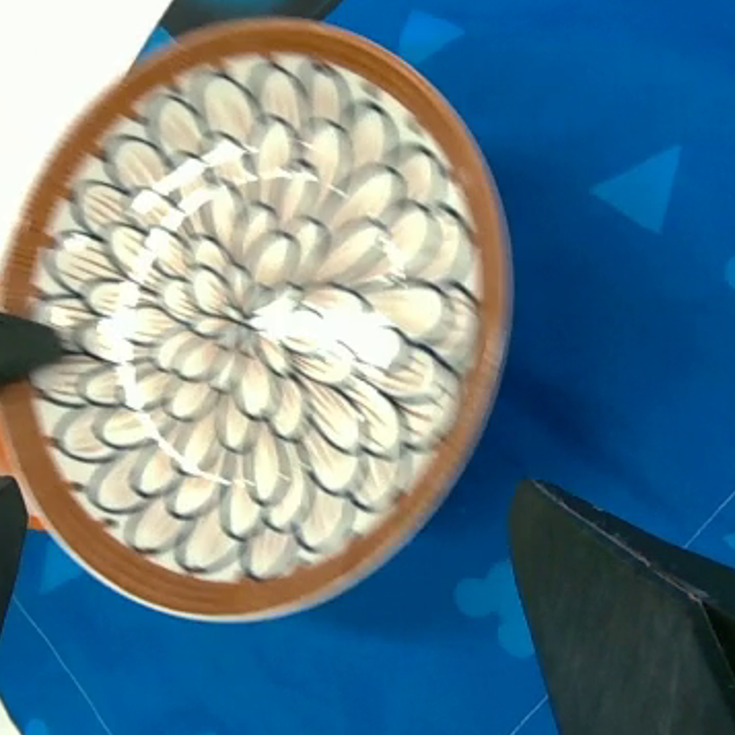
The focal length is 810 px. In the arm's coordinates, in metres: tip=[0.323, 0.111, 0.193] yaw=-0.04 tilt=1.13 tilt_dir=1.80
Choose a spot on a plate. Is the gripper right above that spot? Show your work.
Plate: at (258, 322)
Where the gripper would land: (429, 508)
Error right in the picture ≈ -0.070 m
Error up in the picture ≈ 0.070 m
Picture right, in the arm's axes = (cos(yaw), sin(yaw)) = (cos(-0.04), sin(-0.04)) = (0.999, -0.040)
Picture up, in the arm's axes = (-sin(yaw), cos(yaw)) = (0.040, 0.999)
Move = error right × picture right + error up × picture up = -0.070 × (0.999, -0.040) + 0.070 × (0.040, 0.999) = (-0.067, 0.073) m
New position = tip + move = (0.323, 0.111) + (-0.067, 0.073) = (0.256, 0.184) m
Distance to move = √((-0.067)² + 0.073²) = 0.099 m
Lined up (within 0.02 m)? 0.099 ≥ 0.02, so no
